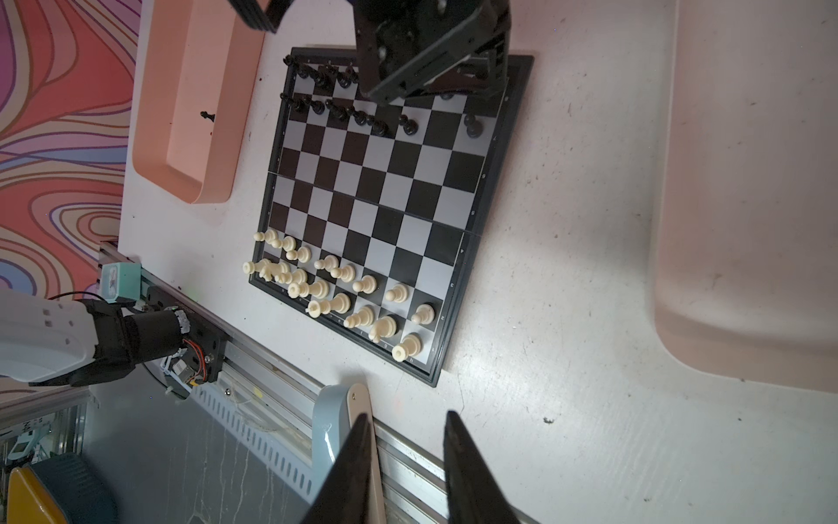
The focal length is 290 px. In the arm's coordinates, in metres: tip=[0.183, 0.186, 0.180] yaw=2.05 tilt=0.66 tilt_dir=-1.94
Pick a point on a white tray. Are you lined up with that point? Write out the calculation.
White tray: pixel (749, 225)
Where the gripper would land if lowered vertically: (493, 328)
Error right in the picture: about 0.150 m
Error up in the picture: about 0.071 m
Picture right, in the arm's axes = (cos(yaw), sin(yaw)) = (cos(2.05), sin(2.05)) = (-0.461, 0.887)
Picture up, in the arm's axes = (-sin(yaw), cos(yaw)) = (-0.887, -0.461)
Move = error right * picture right + error up * picture up = 0.150 * (-0.461, 0.887) + 0.071 * (-0.887, -0.461) = (-0.132, 0.100) m
Goal = tip + move = (0.183, 0.186) + (-0.132, 0.100) = (0.051, 0.286) m
Length of the move = sqrt((-0.132)^2 + 0.100^2) = 0.166 m
Lined up (within 0.02 m)? 0.166 >= 0.02, so no
